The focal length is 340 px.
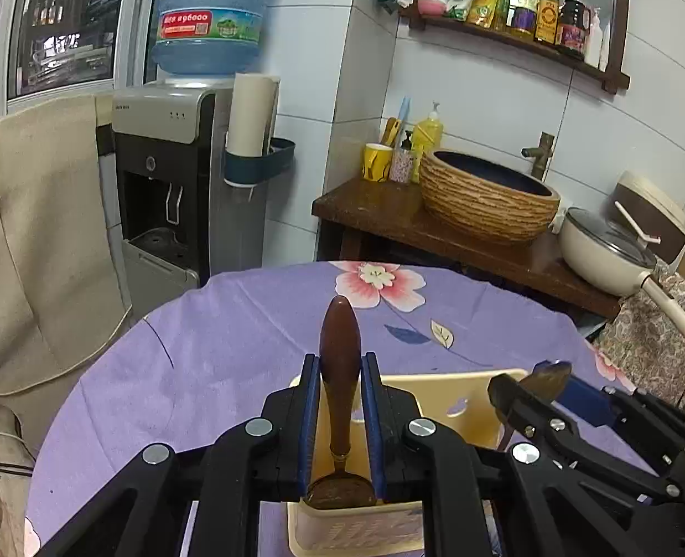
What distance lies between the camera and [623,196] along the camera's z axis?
2.354 feet

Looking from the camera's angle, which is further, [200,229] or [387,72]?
[387,72]

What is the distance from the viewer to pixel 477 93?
903 mm

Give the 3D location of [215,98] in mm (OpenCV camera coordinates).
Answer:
(-244, -345, 555)

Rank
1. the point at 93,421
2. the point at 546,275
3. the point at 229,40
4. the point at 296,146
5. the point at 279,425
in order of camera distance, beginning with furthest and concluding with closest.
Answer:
the point at 296,146, the point at 546,275, the point at 229,40, the point at 93,421, the point at 279,425

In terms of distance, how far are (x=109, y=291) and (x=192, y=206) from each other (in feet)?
1.446

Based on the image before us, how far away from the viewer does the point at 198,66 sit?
1.913 feet

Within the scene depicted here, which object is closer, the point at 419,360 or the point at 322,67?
the point at 419,360

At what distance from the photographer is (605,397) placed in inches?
4.92

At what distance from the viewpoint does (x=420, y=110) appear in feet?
3.280

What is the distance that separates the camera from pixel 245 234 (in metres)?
0.876

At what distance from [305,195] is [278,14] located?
19.38 inches

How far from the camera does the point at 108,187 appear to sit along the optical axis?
71.4cm

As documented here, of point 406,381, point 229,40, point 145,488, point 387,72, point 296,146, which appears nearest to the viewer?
point 145,488

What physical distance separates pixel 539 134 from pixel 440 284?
2.449ft

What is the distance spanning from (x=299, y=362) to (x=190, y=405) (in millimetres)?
124

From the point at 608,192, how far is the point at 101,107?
4.971 feet

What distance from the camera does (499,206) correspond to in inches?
25.80

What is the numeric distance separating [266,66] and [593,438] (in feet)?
3.216

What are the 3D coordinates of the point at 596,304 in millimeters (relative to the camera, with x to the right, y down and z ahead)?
(585, 61, 622)

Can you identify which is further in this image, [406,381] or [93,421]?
[93,421]

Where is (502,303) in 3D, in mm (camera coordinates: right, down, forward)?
(265, 42, 517)

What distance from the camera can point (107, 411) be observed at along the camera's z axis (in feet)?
0.818
